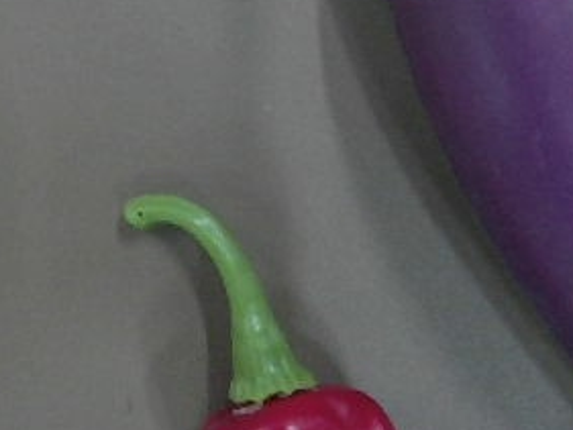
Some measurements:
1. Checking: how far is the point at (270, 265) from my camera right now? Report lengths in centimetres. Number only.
19.8
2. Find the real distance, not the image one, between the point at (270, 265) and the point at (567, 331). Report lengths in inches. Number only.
2.3
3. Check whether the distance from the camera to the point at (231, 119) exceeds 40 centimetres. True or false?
false
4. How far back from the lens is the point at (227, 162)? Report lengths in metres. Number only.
0.195
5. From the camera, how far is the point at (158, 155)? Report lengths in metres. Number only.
0.193
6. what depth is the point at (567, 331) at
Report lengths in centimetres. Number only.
18.6
